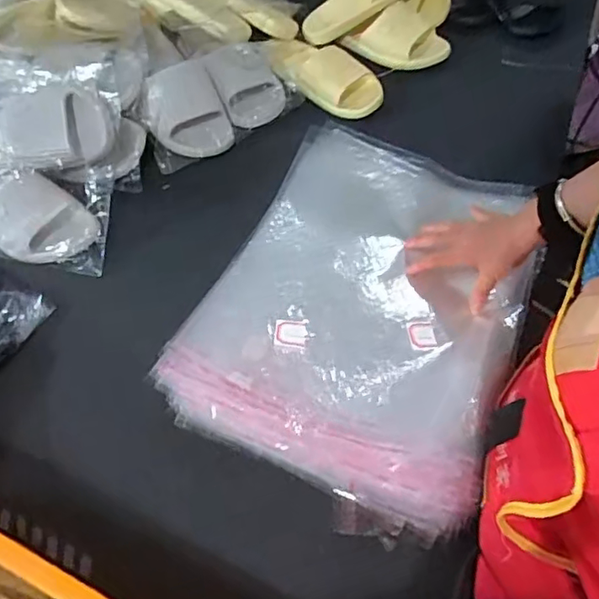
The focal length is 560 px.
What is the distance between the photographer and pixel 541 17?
97.2 cm

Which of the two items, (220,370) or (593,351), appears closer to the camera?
(593,351)

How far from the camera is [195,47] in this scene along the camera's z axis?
3.030 ft

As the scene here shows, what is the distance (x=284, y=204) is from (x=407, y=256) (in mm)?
167

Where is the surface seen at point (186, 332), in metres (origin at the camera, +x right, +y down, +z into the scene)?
(-0.121, 0.035, 0.604)

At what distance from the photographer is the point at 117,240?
76.9 cm

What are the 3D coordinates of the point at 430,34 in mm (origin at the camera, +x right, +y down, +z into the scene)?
(223, -450, 932)

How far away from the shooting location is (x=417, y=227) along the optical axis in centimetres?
70.6

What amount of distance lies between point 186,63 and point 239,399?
0.543 meters

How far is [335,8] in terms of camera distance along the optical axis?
3.094 feet

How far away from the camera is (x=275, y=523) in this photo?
56.0 cm

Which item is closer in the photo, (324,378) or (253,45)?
(324,378)

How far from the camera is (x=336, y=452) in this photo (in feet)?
1.721

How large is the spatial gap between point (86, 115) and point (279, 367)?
0.471m

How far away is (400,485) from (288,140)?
551 millimetres

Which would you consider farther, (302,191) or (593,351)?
(302,191)

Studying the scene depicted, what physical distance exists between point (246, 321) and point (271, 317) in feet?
0.092

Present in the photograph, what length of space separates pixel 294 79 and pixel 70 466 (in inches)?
25.31

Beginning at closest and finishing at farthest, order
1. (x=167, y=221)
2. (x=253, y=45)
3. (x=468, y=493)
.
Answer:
1. (x=468, y=493)
2. (x=167, y=221)
3. (x=253, y=45)

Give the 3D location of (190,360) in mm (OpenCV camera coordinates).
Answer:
(-113, 63, 586)

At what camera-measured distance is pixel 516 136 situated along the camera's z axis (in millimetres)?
965

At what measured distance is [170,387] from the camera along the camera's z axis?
58.3 cm

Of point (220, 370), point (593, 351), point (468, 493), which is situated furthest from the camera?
point (220, 370)
